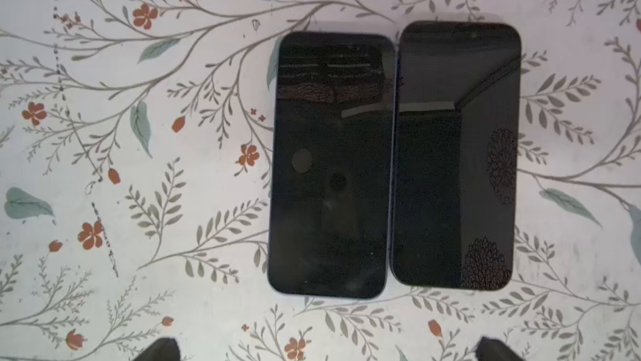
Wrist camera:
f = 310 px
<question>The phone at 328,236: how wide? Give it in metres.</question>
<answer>It measures about 0.071 m.</answer>
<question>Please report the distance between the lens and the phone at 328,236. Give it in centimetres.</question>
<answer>Estimated at 18.8 cm.</answer>
